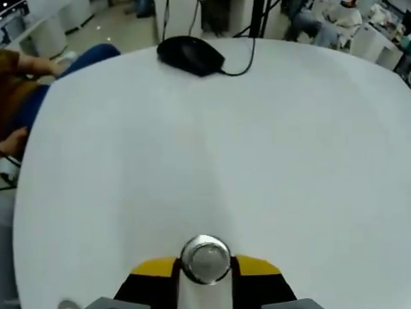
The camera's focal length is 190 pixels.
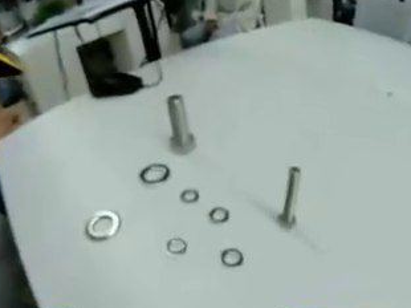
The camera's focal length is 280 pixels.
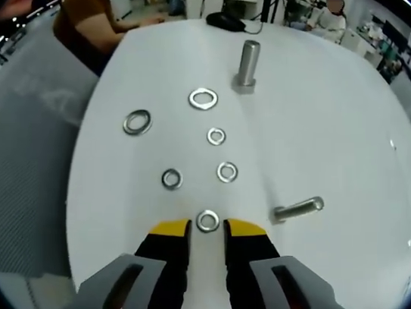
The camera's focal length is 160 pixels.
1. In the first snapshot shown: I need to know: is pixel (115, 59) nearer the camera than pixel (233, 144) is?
No
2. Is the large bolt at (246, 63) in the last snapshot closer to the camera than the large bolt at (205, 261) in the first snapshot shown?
No
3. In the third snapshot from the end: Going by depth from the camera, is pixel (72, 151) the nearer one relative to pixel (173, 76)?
Yes
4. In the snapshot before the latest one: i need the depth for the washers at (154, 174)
Around 30.9 cm
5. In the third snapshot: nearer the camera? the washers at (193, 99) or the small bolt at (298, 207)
The small bolt
